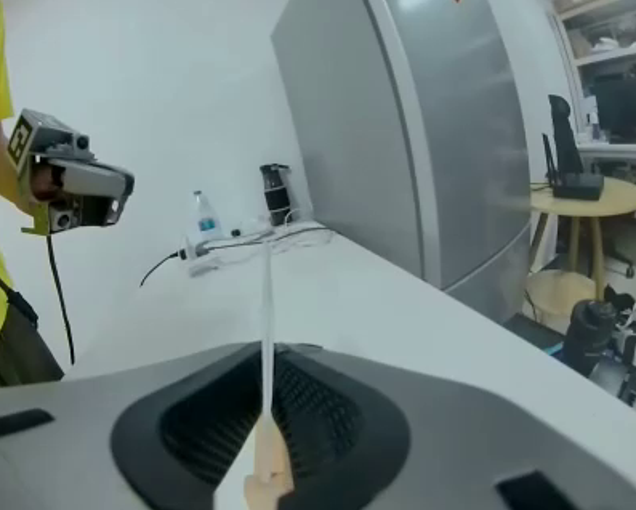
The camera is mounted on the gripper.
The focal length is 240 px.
What's the z-distance of the spot at pixel (274,127) from the camera, in millimetres? Digits only.
879
Which one is deeper in the image, the spot at pixel (111,355) or the spot at pixel (44,284)?
spot at pixel (44,284)
Need depth of the spot at pixel (144,241) from the camera. [millimetres] Digits only.
849
checking depth order, the spot at pixel (194,242) or the spot at pixel (446,170) nearer the camera?
spot at pixel (446,170)
how far between the spot at pixel (111,355) and the spot at pixel (194,242)
[millimetres] Digits only.
662
Is the spot at pixel (108,344) nearer than 200 millimetres to the camera or not?
No
